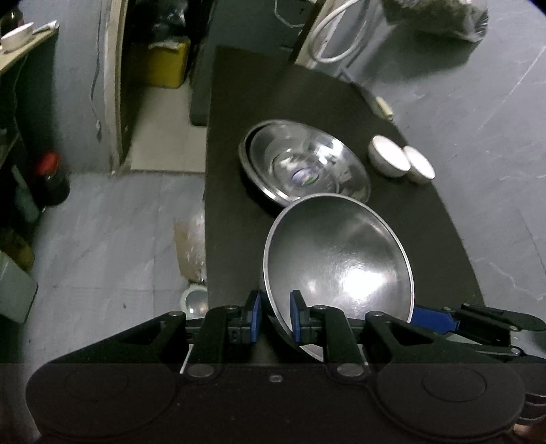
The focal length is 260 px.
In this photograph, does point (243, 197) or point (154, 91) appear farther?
point (154, 91)

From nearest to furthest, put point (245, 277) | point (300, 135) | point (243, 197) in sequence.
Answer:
point (245, 277), point (243, 197), point (300, 135)

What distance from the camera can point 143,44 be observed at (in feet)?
3.726

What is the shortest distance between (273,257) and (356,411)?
13.1 cm

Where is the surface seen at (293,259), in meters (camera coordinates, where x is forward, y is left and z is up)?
(0.185, -0.012, -0.018)

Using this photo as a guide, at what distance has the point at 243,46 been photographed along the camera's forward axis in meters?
1.004

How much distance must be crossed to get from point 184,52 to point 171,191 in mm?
1016

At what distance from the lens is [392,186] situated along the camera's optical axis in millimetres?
416

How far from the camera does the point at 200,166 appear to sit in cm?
125.6

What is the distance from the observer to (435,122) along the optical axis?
0.484 m

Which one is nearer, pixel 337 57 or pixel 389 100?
pixel 389 100

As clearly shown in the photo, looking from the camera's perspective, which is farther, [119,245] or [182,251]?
[119,245]

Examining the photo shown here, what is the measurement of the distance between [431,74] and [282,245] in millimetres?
640

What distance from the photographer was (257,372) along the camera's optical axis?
59mm

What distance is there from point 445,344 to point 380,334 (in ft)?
0.082

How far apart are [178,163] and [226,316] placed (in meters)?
1.285

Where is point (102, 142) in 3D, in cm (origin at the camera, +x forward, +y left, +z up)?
(90.0, 78.8, 42.0)

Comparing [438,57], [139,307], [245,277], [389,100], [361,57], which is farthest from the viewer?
[139,307]

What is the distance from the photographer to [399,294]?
186 millimetres

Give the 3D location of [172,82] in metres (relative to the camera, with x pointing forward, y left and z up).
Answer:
(1.479, 0.750, 1.099)

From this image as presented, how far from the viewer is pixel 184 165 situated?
48.13 inches

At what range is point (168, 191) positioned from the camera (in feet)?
3.713

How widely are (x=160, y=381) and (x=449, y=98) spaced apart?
679 mm
